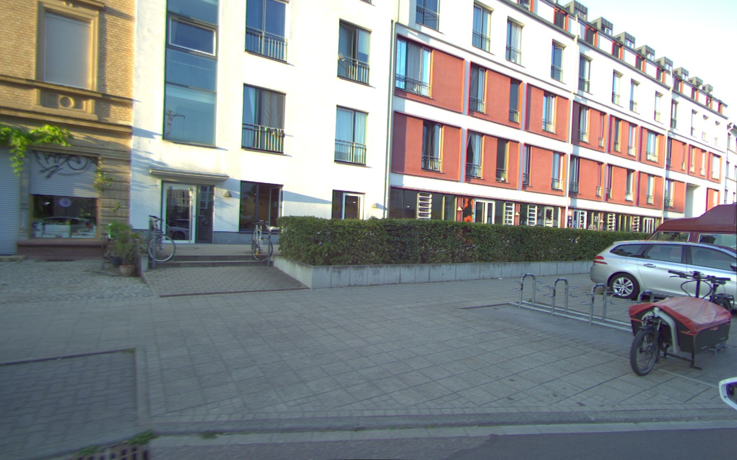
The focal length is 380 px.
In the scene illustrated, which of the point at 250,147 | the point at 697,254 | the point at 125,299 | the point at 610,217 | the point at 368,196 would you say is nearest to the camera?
the point at 125,299

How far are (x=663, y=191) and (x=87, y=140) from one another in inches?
1663

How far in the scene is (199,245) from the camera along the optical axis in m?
12.1

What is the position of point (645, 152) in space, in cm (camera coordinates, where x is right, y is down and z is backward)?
(2351, -663, -3235)

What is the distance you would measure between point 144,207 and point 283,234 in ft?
18.5

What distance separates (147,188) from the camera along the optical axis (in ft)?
41.6

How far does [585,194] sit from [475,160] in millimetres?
11439

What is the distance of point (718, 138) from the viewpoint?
40498mm

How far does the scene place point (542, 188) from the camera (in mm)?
24489

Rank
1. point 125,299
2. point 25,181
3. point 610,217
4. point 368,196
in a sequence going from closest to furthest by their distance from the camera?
point 125,299 → point 25,181 → point 368,196 → point 610,217

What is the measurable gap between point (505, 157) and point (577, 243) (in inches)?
359

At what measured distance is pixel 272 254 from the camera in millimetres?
10887

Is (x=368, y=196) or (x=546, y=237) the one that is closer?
(x=546, y=237)

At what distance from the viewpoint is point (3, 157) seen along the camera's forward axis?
36.1ft

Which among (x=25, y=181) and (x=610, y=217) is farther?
(x=610, y=217)

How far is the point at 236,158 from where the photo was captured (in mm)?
14153

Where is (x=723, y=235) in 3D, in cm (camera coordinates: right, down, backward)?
(924, 8, -991)

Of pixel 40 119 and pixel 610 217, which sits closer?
pixel 40 119

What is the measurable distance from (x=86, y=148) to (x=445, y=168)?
15182 millimetres

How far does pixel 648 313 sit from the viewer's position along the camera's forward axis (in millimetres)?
4268

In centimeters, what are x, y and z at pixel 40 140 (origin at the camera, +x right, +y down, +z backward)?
(-984, -265, -1123)

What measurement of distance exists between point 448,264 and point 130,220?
1033cm

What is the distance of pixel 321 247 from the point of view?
29.4 feet
